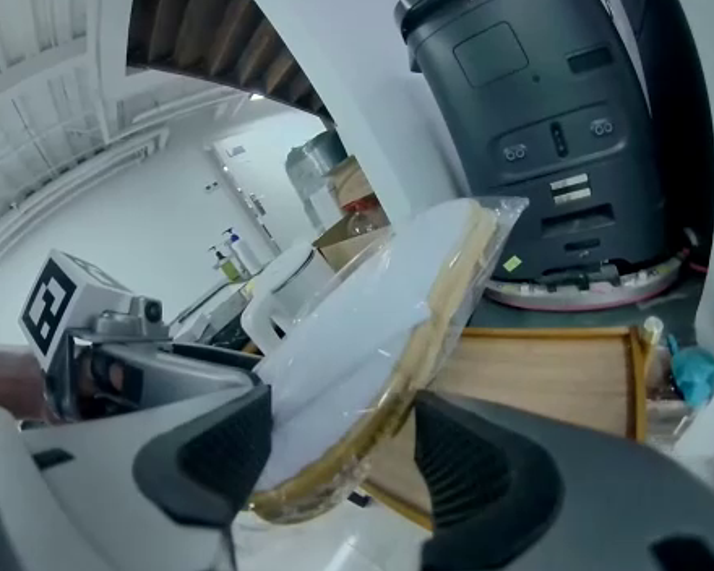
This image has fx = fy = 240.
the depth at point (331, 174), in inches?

I'd estimate 52.6 in.

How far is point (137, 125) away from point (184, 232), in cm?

130.3 cm

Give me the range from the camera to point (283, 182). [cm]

It's about 333.2 cm away.

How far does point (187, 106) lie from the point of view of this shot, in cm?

I'd estimate 197.2 cm.

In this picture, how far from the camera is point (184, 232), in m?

Somewhere near 2.500 m.

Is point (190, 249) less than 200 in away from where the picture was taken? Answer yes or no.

Yes

